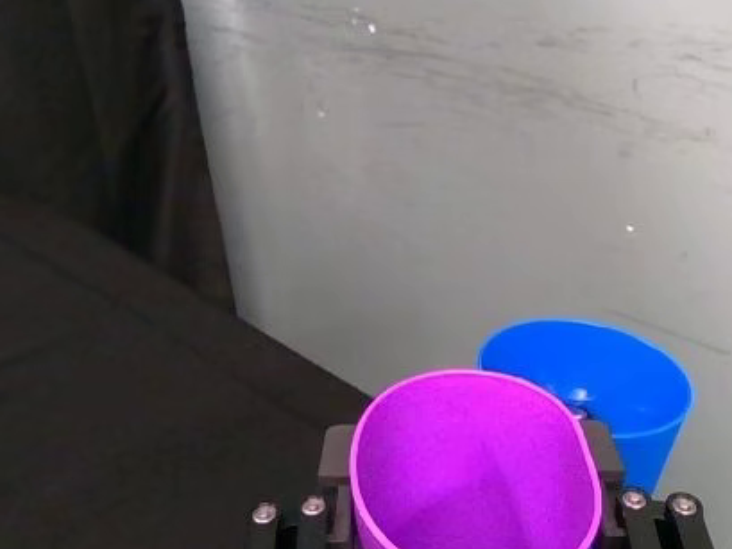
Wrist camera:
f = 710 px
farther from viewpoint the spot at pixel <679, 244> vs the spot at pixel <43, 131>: the spot at pixel <43, 131>
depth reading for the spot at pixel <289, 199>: 37.8 inches
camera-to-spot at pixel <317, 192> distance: 35.9 inches
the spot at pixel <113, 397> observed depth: 19.3 inches
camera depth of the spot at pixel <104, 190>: 33.8 inches
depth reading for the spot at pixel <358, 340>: 38.0 inches
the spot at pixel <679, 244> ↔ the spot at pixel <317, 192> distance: 18.4 inches
